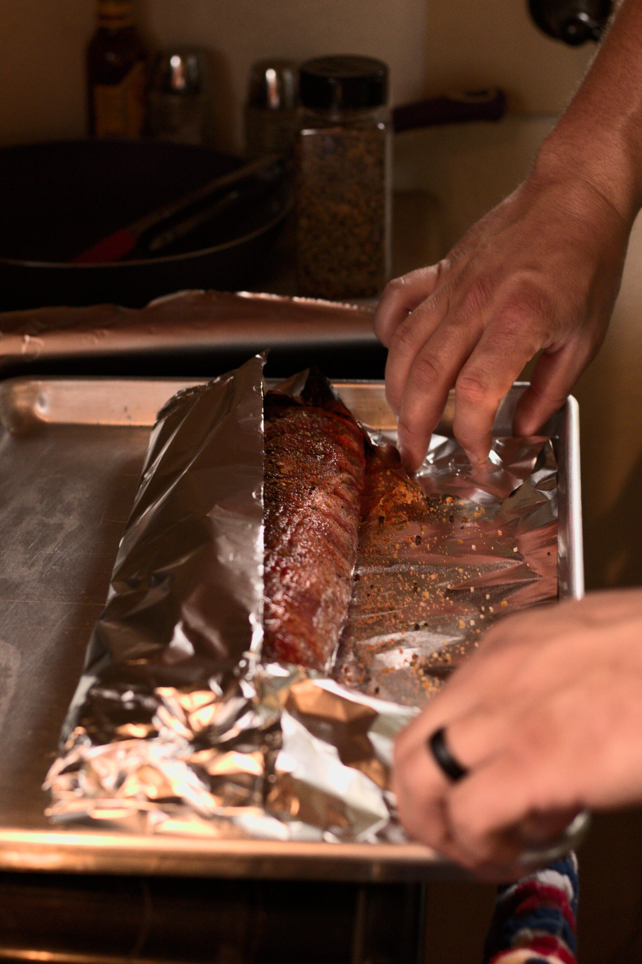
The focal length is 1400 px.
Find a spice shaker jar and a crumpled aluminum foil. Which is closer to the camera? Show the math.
Spice shaker jar: at (343, 177), depth ≈ 101.1 cm
Crumpled aluminum foil: at (206, 634), depth ≈ 69.3 cm
Comparison: 69.3 < 101.1
Closer to the camera: crumpled aluminum foil
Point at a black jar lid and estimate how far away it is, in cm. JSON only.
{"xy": [343, 83], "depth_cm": 96.4}
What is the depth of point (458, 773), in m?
0.582
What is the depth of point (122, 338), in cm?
92.5
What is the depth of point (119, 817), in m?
0.632
